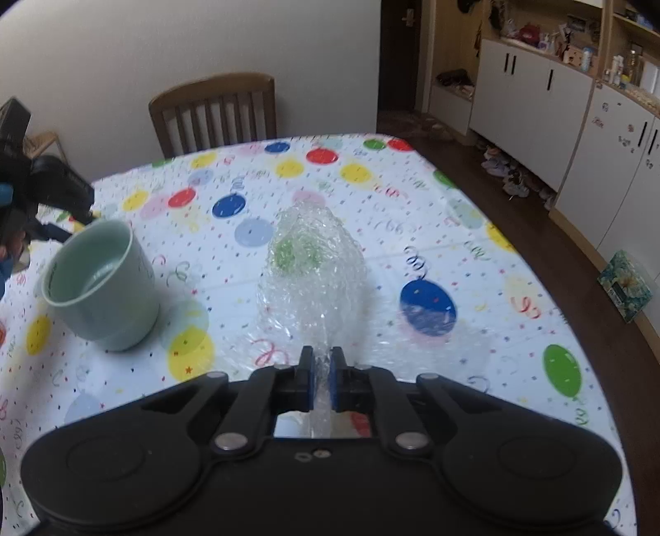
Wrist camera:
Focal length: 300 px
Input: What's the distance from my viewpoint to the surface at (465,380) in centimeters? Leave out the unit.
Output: 18.7
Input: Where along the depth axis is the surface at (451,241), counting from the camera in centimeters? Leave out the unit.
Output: 28.2
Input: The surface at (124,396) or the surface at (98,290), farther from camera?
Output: surface at (124,396)
